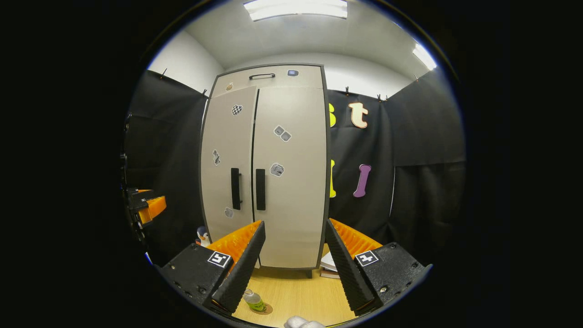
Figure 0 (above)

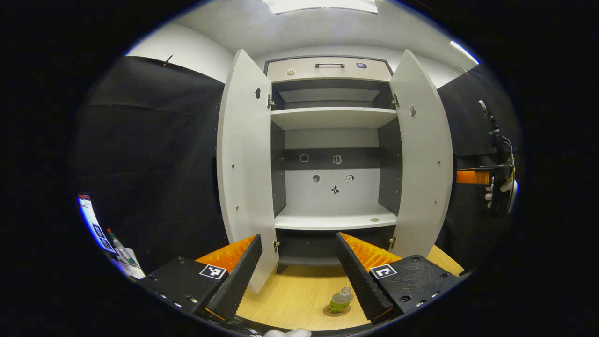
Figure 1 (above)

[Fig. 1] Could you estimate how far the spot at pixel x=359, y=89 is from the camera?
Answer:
20.1 inches
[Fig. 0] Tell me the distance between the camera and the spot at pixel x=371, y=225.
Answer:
40.3 inches
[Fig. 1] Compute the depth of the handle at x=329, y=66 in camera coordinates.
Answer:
17.1 inches
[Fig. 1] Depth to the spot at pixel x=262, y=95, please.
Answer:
15.5 inches
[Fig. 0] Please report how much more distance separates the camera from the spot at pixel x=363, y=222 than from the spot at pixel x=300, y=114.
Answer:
23.5 inches
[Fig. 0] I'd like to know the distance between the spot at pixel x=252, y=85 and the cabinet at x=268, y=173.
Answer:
17.3 inches
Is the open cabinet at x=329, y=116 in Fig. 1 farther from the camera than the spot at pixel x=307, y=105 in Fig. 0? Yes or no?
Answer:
yes
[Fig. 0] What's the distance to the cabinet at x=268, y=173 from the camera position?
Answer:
17.6 inches
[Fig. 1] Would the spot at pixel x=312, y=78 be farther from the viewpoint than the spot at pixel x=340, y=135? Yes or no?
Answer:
no
